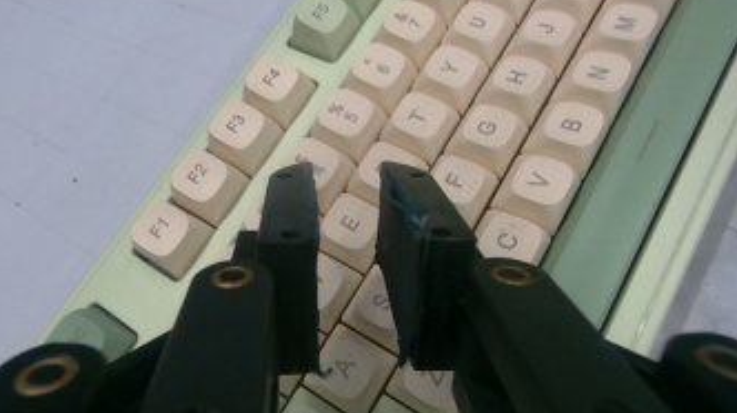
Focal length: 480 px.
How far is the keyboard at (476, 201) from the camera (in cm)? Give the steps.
Physical size ≈ 14.1 cm
Opposite edges: (265, 44), (653, 334)
Size in the image = √((653 - 265)² + (334 - 44)²) = 484 px
Distance = focal length × physical size / size in the image = 480 × 14.1 / 484 = 14.0 cm
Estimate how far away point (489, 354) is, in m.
0.070
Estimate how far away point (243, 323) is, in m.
0.067
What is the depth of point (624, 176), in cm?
12.0
